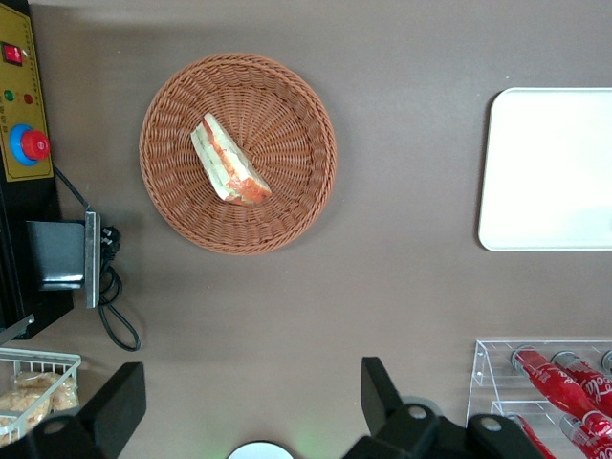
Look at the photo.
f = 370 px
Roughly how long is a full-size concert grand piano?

About 2.7 metres

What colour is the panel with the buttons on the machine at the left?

The panel is yellow.

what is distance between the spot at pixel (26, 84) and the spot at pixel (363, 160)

20.2 inches

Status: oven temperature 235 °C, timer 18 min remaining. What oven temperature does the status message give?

The oven temperature is 235 °C.

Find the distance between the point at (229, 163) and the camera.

20.2 inches

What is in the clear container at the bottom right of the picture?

The clear container at the bottom right holds red bottles.

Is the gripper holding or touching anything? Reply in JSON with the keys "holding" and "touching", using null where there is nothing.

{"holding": null, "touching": null}

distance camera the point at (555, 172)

24.2 inches

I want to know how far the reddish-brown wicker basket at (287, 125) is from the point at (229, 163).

5.0 inches

